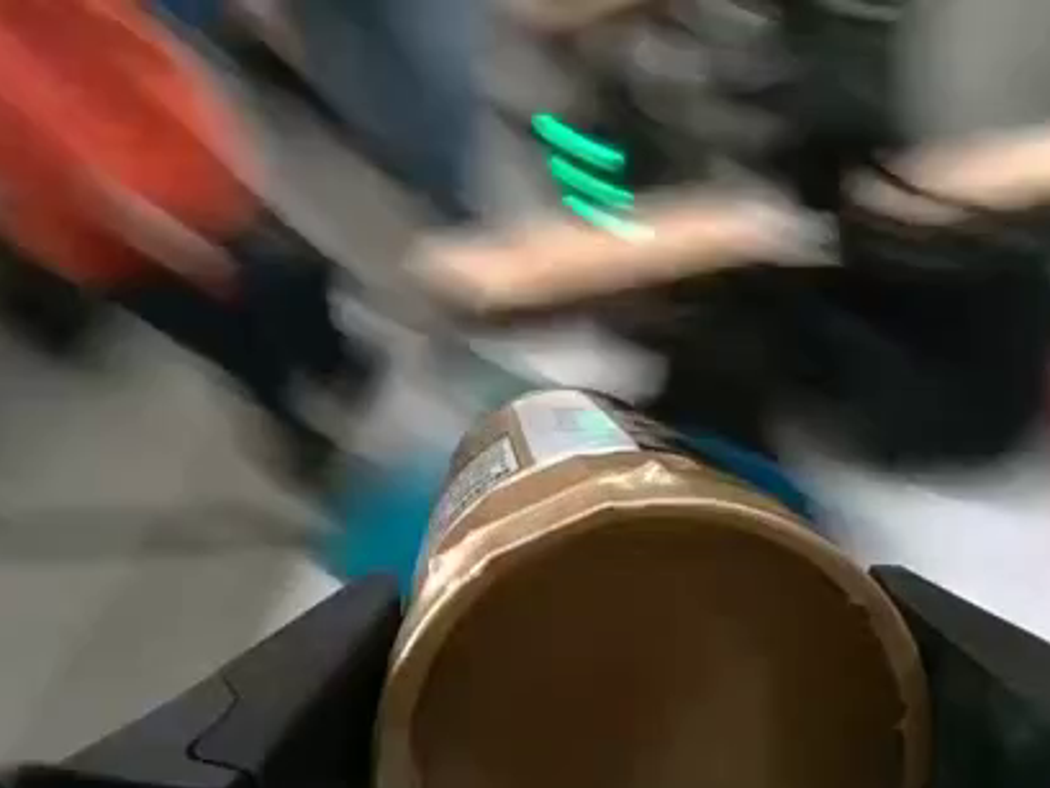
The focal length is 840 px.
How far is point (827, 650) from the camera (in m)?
0.089
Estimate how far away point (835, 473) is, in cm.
50.9
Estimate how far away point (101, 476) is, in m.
2.635
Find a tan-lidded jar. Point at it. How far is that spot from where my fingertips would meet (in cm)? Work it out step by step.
Where the fingertips would meet: pixel (635, 616), depth ≈ 11.0 cm
Tan-lidded jar: pixel (650, 732), depth ≈ 9.1 cm
Ahead = object depth − fingertip depth = 9.1 − 11.0 = -1.9 cm
Right of the fingertips ≈ 0.0 cm
Down from the fingertips ≈ 0.9 cm
Straight-line distance = √(ahead² + right² + down²) = √((-1.9)² + 0.0² + 0.9²) = 2.1 cm
